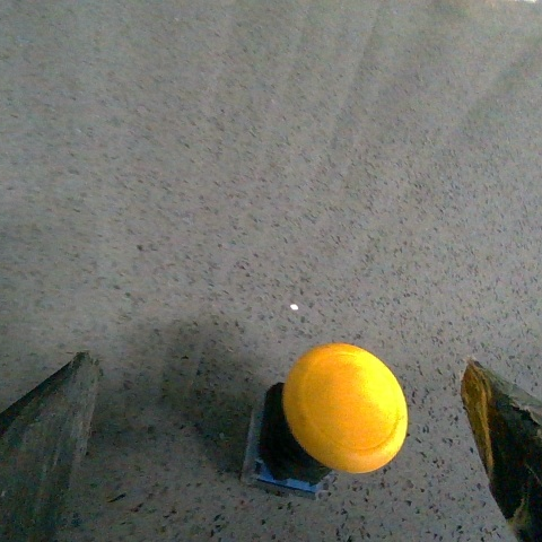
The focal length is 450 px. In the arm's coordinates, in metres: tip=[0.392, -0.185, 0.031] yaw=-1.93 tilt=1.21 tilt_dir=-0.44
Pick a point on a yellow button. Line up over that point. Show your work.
Yellow button: at (344, 408)
Where the gripper would land: (198, 483)
Error right in the picture ~ 0.029 m
Error up in the picture ~ 0.006 m
Picture right, in the arm's axes = (cos(yaw), sin(yaw)) = (cos(-1.93), sin(-1.93)) = (-0.352, -0.936)
Picture up, in the arm's axes = (-sin(yaw), cos(yaw)) = (0.936, -0.352)
Move = error right * picture right + error up * picture up = 0.029 * (-0.352, -0.936) + 0.006 * (0.936, -0.352) = (-0.005, -0.029) m
New position = tip + move = (0.392, -0.185) + (-0.005, -0.029) = (0.387, -0.214) m
Length of the move = sqrt((-0.005)**2 + (-0.029)**2) = 0.029 m
Lined up already (within 0.02 m)? 0.029 >= 0.02, so no
